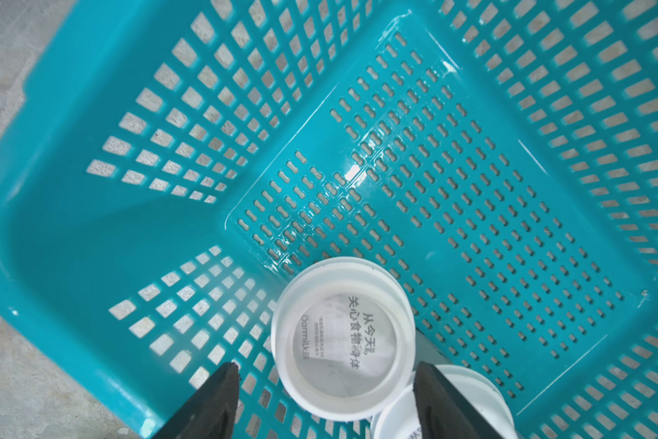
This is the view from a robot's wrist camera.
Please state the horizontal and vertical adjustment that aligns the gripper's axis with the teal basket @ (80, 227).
left by 101 mm and up by 45 mm
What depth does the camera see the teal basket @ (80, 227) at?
100 mm
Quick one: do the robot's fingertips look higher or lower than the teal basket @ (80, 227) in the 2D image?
lower
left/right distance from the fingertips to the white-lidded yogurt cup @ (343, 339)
right by 7 mm
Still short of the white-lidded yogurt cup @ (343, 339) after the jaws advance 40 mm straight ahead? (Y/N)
N
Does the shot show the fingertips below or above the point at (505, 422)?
above
